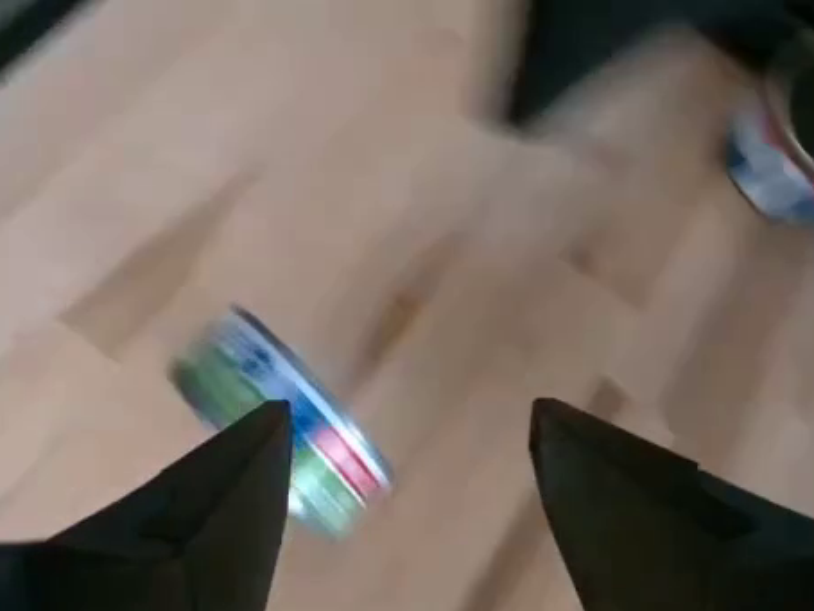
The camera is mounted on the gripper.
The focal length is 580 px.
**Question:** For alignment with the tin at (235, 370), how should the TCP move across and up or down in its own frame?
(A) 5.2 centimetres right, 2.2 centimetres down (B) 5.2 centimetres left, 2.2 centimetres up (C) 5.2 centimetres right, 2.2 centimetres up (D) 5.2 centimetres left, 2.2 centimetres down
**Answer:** (D) 5.2 centimetres left, 2.2 centimetres down

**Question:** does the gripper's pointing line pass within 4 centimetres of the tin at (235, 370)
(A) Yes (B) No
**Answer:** (B) No

